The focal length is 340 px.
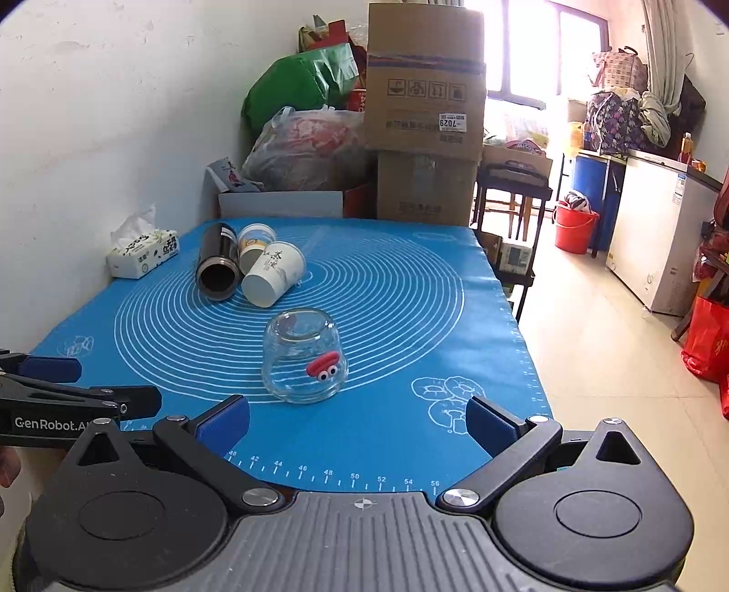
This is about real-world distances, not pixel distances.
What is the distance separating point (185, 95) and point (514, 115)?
87.0cm

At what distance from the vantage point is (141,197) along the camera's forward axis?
1.878 feet

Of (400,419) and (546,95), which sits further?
(546,95)

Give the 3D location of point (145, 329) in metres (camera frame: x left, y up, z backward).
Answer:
(0.292, -0.013, -0.385)

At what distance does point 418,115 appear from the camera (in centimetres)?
62.4

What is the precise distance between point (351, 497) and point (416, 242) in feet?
2.084

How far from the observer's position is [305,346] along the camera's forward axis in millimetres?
276

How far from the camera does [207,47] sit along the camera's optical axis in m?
0.612

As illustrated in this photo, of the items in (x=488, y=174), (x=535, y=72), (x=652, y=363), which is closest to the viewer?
(x=488, y=174)

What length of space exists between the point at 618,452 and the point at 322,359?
236mm

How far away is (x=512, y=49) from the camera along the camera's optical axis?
7.303ft

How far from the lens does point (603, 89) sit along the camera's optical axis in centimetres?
152.0

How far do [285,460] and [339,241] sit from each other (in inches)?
19.38

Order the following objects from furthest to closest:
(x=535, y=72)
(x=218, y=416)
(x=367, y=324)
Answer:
(x=535, y=72) → (x=367, y=324) → (x=218, y=416)

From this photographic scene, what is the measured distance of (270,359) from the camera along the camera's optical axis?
284mm

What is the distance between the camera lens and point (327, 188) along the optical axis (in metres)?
0.811

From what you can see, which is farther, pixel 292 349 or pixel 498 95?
pixel 498 95

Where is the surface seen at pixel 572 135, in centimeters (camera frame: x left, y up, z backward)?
(-149.8, 132.2, -186.0)

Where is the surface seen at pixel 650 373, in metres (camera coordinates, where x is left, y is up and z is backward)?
(-1.126, -0.214, -0.976)

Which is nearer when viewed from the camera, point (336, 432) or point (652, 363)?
point (336, 432)

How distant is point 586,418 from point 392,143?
3.028 feet

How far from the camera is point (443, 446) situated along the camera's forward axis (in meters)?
0.252

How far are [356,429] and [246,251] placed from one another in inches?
12.80
